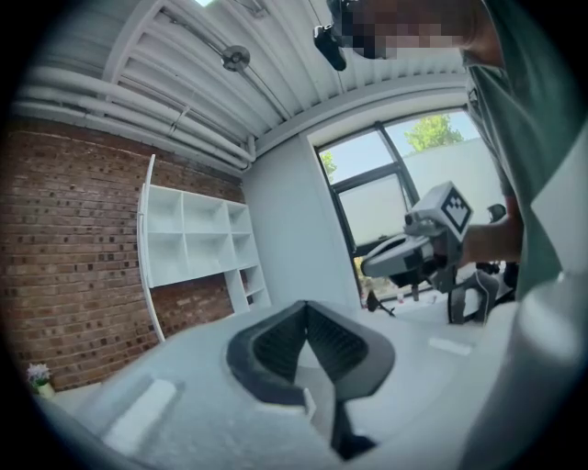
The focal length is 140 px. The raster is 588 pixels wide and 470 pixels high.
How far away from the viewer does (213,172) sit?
148.2 cm

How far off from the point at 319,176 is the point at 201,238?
4.324 feet

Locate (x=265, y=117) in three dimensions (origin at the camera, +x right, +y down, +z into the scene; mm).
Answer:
(-453, -1465, 1374)

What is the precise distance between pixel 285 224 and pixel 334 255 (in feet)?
2.176

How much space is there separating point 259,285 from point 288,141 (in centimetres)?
180.5

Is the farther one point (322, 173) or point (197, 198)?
point (322, 173)

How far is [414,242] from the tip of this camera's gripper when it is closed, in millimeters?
162

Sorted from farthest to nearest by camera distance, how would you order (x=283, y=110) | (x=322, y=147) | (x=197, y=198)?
(x=322, y=147) → (x=283, y=110) → (x=197, y=198)

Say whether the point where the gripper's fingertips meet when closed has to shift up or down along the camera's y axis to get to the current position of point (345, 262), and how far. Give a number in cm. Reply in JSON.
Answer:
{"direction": "down", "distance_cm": 21.2}

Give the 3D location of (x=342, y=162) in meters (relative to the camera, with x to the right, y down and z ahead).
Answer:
(0.528, -0.959, 1.665)

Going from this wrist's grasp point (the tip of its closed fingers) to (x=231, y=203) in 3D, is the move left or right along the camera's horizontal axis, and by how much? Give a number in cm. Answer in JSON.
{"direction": "left", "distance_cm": 71.1}

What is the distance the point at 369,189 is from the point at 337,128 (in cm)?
88.4

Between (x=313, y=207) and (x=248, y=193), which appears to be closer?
(x=313, y=207)

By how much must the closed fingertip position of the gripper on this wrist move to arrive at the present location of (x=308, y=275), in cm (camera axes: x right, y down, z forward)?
(6.2, 38.5, 137.3)

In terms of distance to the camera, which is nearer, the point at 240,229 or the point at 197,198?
the point at 197,198

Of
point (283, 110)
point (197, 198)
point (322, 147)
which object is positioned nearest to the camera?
point (197, 198)

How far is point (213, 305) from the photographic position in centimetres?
109.3

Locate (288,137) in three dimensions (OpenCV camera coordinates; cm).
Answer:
(-18.0, -128.6, 158.2)

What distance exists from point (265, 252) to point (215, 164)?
4.255ft

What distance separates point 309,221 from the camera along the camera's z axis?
149.9cm

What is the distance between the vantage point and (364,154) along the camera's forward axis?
1.558 meters

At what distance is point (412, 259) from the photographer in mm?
145

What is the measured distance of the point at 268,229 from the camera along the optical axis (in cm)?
168.5

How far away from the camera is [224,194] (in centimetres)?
158.3

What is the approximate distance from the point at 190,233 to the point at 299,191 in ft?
3.808

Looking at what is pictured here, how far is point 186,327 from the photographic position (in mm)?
809

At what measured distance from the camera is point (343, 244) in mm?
1365
